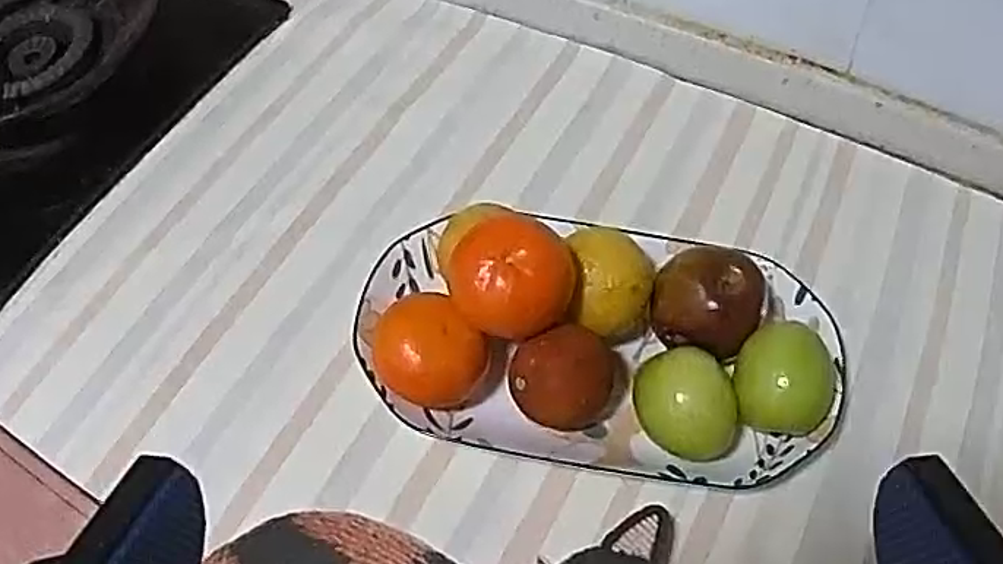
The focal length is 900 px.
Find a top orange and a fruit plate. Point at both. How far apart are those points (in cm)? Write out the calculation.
Top orange: pixel (508, 275), depth ≈ 44.5 cm
Fruit plate: pixel (491, 420), depth ≈ 48.3 cm
Offset across the image ≈ 8.3 cm
Depth offset = 48.3 - 44.5 = 3.8 cm
Distance = √(offset across the image² + depth offset²) = √(8.3² + 3.8²) = 9.1 cm
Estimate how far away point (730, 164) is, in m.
0.628
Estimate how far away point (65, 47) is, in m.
0.660
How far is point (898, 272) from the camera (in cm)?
56.8
